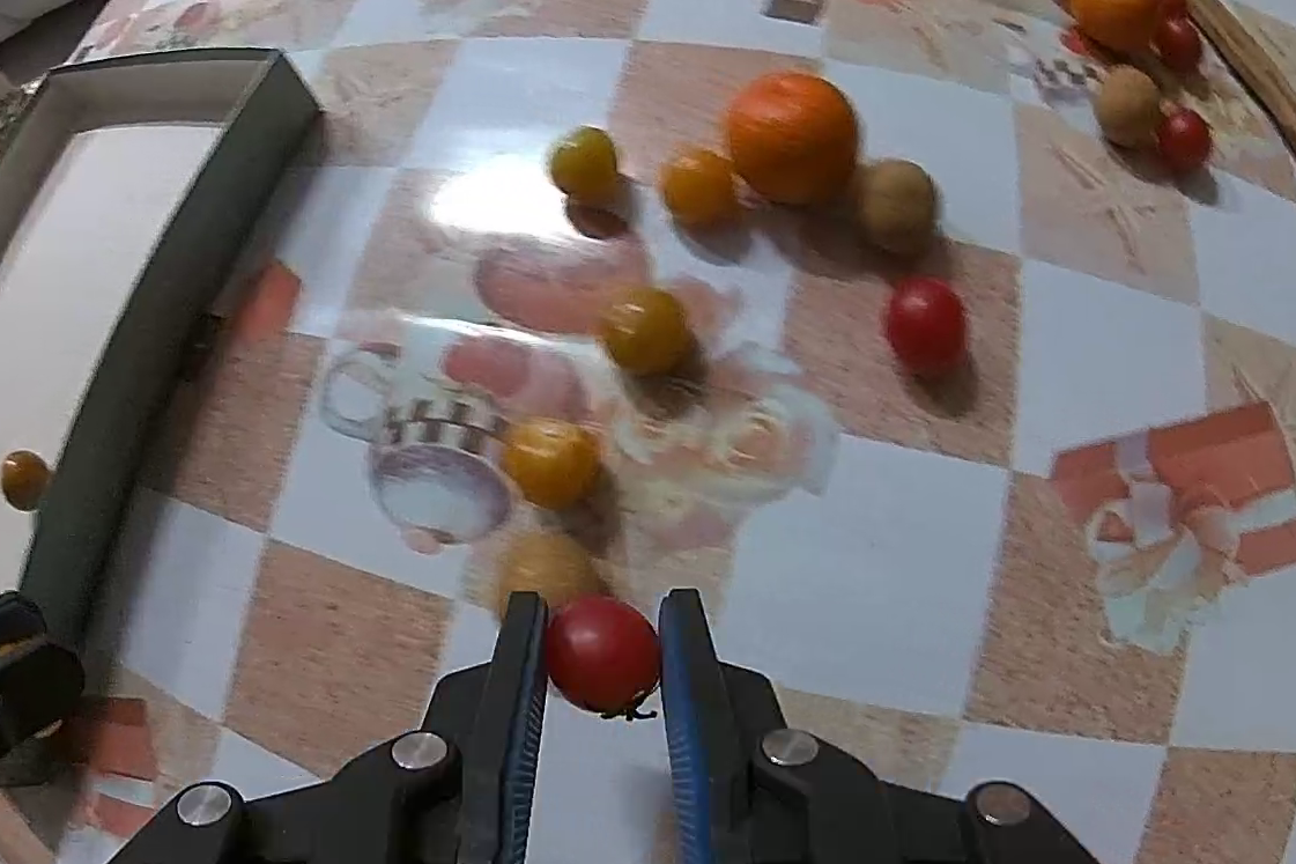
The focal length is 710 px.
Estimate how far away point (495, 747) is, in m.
0.08
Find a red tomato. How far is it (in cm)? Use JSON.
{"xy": [600, 645], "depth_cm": 11.0}
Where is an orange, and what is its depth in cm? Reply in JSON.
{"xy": [792, 128], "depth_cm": 16.4}
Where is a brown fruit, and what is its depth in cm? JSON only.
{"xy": [1126, 102], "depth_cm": 15.9}
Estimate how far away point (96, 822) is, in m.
0.18
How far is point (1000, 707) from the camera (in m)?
0.14
